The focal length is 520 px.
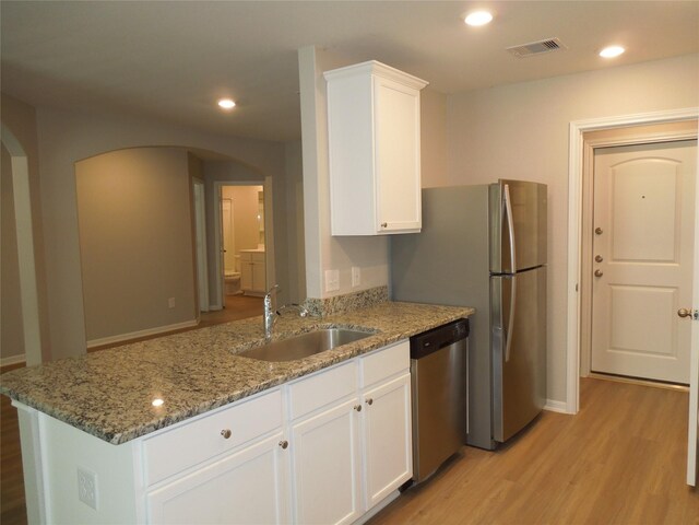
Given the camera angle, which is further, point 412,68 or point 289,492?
point 412,68

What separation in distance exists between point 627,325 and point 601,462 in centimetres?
173

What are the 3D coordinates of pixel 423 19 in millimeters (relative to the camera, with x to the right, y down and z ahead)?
(355, -1169, 2500)

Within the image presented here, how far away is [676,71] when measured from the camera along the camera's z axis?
127 inches

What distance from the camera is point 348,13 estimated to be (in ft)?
7.89

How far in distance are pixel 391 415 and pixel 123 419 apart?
137 cm

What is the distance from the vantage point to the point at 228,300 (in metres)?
9.59

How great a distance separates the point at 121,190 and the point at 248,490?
524 cm

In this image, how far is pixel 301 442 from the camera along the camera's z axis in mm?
2018

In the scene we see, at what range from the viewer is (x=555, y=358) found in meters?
3.75

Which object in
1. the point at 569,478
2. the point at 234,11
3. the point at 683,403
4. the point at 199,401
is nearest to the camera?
the point at 199,401

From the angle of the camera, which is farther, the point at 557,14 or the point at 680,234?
the point at 680,234

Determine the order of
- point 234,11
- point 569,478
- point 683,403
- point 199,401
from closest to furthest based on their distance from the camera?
point 199,401 → point 234,11 → point 569,478 → point 683,403

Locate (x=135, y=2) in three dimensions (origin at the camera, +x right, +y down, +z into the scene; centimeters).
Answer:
(-93, -113, 226)

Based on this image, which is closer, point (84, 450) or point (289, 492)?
point (84, 450)

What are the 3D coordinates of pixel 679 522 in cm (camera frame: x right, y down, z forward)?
(152, 120, 240)

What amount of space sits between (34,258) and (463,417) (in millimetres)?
3614

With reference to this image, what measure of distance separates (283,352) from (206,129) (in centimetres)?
367

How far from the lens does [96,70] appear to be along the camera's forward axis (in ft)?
10.8

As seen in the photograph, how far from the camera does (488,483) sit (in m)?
2.79

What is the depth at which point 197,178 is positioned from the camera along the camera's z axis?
8055 mm

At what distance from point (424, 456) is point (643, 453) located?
1403 millimetres

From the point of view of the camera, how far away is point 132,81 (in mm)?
3586
